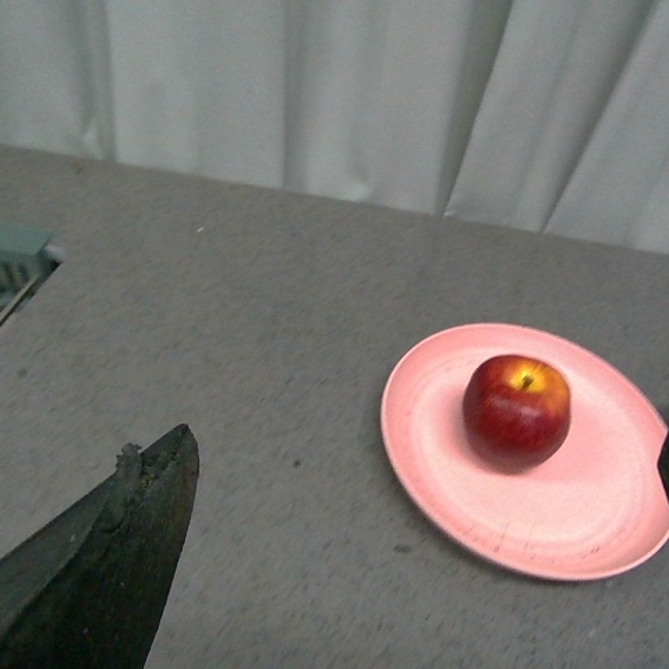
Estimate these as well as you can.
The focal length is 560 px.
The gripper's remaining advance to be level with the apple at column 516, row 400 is 22.4 centimetres.
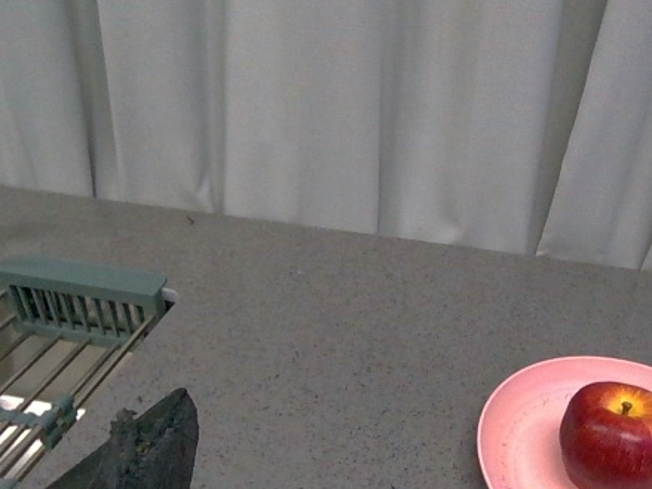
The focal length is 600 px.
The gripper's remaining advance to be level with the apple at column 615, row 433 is 21.2 centimetres.
